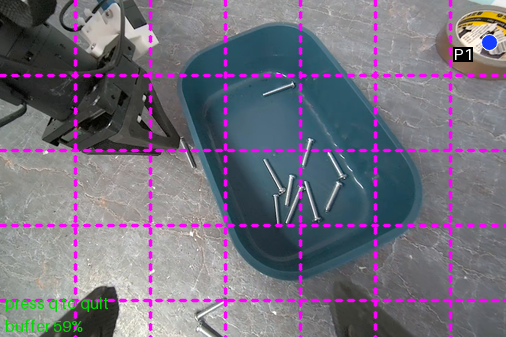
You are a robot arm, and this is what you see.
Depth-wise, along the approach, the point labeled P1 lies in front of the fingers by 0.272 m.
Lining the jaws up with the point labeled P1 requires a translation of 0.334 m right and 0.091 m up.
